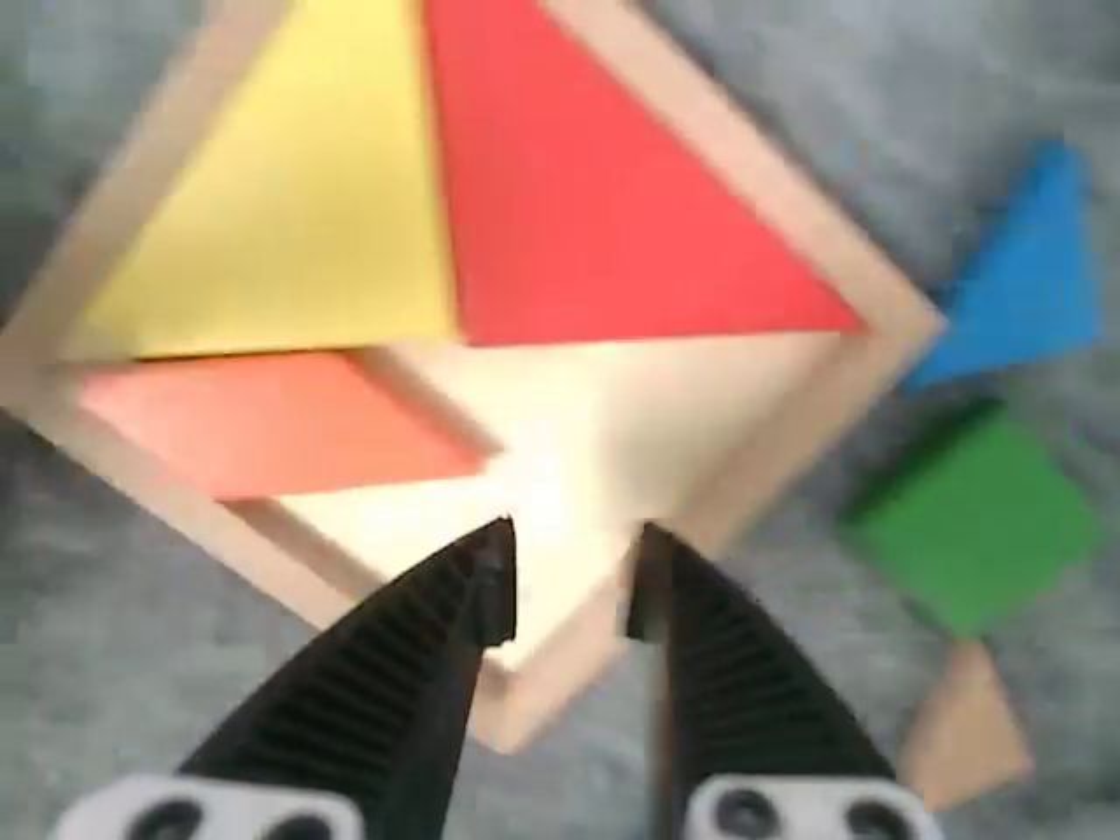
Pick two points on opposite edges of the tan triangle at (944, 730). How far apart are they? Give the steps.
True size ~ 2.6 cm
Edges: (901, 750), (1008, 702)
Apparent size = sqrt((1008 - 901)**2 + (750 - 702)**2) = 117 px
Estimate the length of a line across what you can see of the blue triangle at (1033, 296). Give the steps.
True size ~ 2.5 cm
Edges: (971, 255), (1094, 336)
Apparent size = sqrt((1094 - 971)**2 + (336 - 255)**2) = 147 px
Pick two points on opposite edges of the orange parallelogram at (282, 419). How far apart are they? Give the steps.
True size ~ 2.6 cm
Edges: (278, 354), (288, 494)
Apparent size = sqrt((288 - 278)**2 + (494 - 354)**2) = 140 px
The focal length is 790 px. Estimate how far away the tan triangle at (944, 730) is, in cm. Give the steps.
Depth = focal length * true size / apparent size = 790 * 2.6 / 117 = 17.6 cm
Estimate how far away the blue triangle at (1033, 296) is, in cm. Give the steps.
Depth = focal length * true size / apparent size = 790 * 2.5 / 147 = 13.4 cm
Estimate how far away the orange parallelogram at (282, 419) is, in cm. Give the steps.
Depth = focal length * true size / apparent size = 790 * 2.6 / 140 = 14.7 cm
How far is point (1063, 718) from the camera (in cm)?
17.4
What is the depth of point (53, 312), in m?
0.137
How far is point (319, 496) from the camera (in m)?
0.154
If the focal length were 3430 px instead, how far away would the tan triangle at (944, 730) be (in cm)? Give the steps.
Depth = focal length * true size / apparent size = 3430 * 2.6 / 117 = 76.2 cm
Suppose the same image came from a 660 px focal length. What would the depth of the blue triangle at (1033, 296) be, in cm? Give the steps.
Depth = focal length * true size / apparent size = 660 * 2.5 / 147 = 11.2 cm
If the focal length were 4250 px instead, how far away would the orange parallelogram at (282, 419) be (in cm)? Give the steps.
Depth = focal length * true size / apparent size = 4250 * 2.6 / 140 = 78.9 cm
